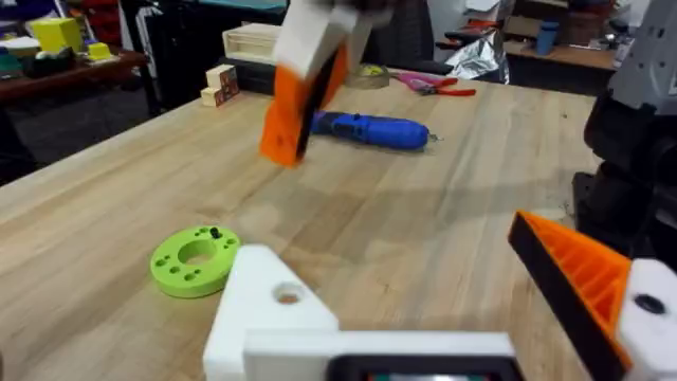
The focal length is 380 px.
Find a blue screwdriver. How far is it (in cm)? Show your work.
Pixel: (391, 132)
Edges: (373, 144), (376, 116)
Apparent size = √((376 − 373)² + (144 − 116)²) = 28 px
Real size ≈ 4.3 cm
Distance from the camera = focal length × real size ÷ apparent size = 380 × 4.3 ÷ 28 = 58.4 cm
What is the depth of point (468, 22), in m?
2.00
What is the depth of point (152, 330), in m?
0.33
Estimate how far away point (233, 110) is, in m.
0.75
